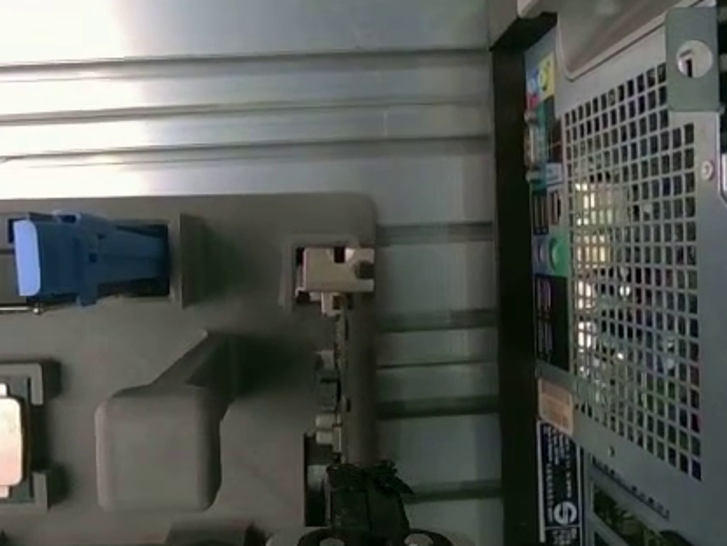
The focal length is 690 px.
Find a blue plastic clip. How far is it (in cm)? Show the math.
Location: (90, 259)
Opposite edges: (90, 216), (90, 303)
Span in the image = 303 - 216 = 87 px
Actual span ≈ 2.3 cm
Depth = focal length × actual span / span in the image = 690 × 2.3 / 87 = 18.2 cm
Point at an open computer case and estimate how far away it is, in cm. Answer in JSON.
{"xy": [631, 251], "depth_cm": 20.7}
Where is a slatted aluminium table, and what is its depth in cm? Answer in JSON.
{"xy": [124, 23], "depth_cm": 30.7}
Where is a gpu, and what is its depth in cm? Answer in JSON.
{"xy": [329, 408], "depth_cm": 23.7}
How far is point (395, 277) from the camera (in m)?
0.32
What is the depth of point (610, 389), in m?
0.23
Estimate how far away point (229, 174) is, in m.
0.31
